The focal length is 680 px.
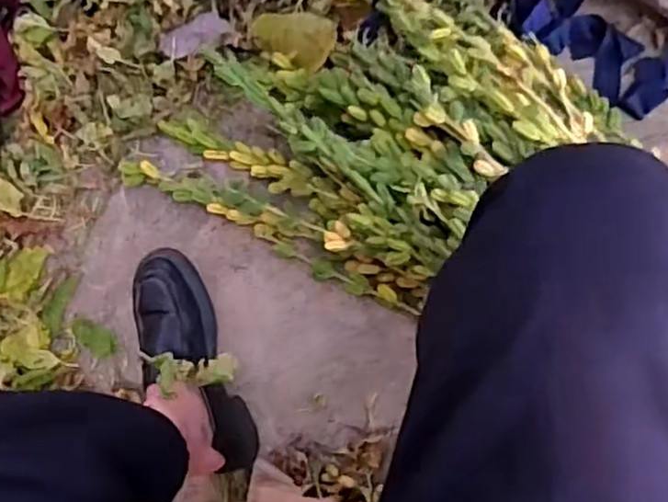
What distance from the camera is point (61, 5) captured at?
0.754 m

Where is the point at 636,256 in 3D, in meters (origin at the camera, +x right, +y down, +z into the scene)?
(0.130, 0.004, 0.308)

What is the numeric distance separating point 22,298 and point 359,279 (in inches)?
15.23

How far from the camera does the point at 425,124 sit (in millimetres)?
658

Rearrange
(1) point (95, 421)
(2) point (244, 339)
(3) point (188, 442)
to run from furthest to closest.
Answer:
(2) point (244, 339) > (3) point (188, 442) > (1) point (95, 421)

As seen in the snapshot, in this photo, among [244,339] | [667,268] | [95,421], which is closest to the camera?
[667,268]

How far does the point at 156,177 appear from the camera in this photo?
0.765 meters

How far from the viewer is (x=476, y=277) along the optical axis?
35.6cm

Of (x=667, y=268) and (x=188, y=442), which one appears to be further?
(x=188, y=442)

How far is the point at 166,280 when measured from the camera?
679 mm

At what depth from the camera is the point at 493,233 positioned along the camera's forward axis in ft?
1.142

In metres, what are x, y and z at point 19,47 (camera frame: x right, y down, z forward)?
(-0.347, -0.220, 0.742)

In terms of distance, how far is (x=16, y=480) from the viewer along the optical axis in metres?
0.432

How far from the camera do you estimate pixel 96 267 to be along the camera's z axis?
0.780 metres

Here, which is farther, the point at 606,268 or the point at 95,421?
the point at 95,421

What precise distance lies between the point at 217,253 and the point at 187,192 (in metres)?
0.076

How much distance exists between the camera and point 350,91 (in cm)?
69.7

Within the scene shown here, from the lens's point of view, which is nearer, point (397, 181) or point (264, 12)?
point (397, 181)

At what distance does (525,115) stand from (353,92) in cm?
16.6

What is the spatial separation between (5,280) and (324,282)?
14.39 inches

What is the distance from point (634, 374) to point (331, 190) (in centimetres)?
45.3

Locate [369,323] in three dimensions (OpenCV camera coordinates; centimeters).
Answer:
(3.7, 8.3, 76.3)

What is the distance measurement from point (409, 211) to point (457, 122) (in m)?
0.089
